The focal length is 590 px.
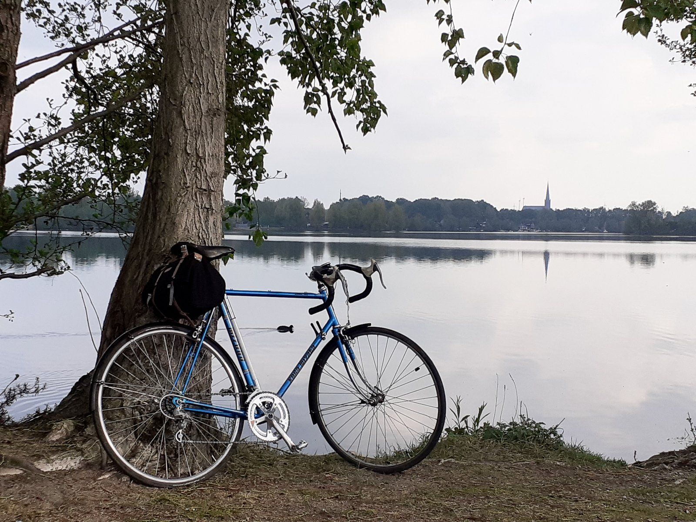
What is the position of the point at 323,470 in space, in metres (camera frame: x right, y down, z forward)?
(-0.14, 1.18, 3.32)

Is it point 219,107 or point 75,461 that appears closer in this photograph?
point 75,461

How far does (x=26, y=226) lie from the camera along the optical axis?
17.7 feet

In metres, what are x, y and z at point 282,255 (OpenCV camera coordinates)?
(-3.46, -0.29, 31.30)

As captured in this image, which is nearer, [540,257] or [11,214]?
[11,214]

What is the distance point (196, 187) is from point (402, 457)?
2003mm

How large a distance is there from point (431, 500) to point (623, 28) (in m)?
2.56

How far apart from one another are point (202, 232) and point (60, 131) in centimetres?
284

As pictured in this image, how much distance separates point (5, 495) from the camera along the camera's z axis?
253 centimetres

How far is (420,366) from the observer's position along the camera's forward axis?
3250 mm

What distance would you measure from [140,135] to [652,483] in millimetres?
5265

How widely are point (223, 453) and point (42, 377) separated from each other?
6.93 m

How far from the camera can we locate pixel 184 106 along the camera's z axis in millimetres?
3367

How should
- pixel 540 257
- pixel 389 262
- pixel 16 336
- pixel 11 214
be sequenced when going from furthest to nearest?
pixel 540 257 → pixel 389 262 → pixel 16 336 → pixel 11 214

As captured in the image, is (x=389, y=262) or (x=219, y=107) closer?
(x=219, y=107)

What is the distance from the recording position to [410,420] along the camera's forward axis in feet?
21.6

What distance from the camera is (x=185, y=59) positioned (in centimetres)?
340

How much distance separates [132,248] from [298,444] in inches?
57.3

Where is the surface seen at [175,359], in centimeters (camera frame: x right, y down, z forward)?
(-91, 52, 312)

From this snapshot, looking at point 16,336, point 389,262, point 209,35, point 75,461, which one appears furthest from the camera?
point 389,262

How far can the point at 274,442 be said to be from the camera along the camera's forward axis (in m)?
3.05

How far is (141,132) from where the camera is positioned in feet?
19.5

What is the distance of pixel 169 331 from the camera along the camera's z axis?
2.97 metres
